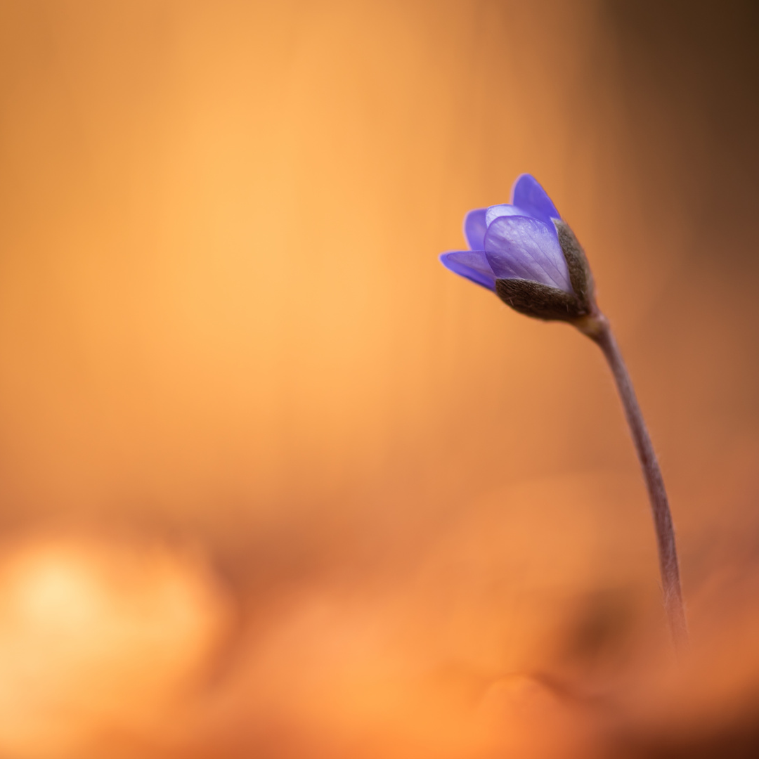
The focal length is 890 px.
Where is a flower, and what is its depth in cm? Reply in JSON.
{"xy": [526, 256], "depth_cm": 8.7}
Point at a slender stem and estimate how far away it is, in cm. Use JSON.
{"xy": [650, 475], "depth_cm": 7.8}
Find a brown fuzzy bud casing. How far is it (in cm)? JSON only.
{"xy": [551, 295], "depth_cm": 8.5}
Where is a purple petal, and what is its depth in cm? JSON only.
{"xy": [526, 251], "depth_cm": 8.7}
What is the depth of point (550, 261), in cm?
8.7
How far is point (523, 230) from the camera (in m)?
0.087
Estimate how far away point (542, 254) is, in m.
0.087
